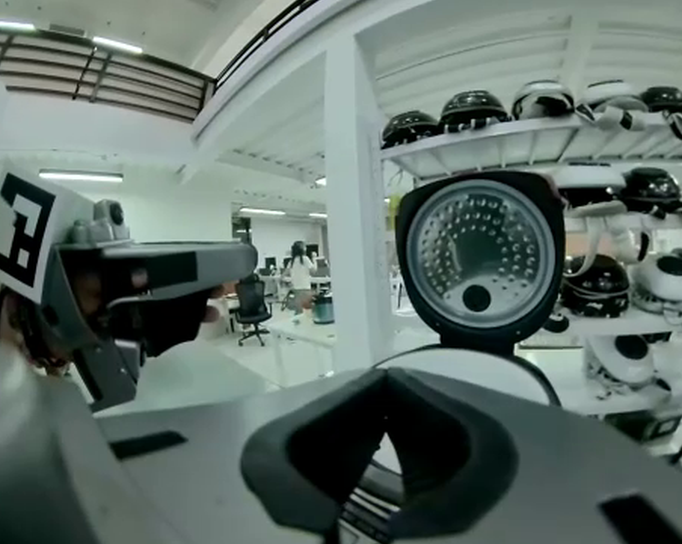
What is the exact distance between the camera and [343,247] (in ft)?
3.656

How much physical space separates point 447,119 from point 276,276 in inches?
226.45

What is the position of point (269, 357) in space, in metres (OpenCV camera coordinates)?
(-1.002, 1.176, 3.090)

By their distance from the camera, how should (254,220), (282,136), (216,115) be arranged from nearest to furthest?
(216,115) → (282,136) → (254,220)

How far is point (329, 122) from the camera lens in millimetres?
1083

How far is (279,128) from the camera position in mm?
2415

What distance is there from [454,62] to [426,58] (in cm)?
25.2

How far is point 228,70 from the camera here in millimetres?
2371

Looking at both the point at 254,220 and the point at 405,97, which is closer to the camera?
the point at 405,97

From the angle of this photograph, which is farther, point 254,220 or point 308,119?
point 254,220

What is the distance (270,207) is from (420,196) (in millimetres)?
5411

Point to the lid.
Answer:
[482, 253]

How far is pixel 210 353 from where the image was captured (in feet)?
9.036

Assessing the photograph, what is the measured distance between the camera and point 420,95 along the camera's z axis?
1775mm

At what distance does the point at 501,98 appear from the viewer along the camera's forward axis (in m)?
1.553

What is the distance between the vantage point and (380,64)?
1402 mm

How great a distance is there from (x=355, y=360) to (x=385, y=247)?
0.615 metres

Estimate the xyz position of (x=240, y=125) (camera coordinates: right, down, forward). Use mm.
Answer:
(-1033, -1386, 1948)
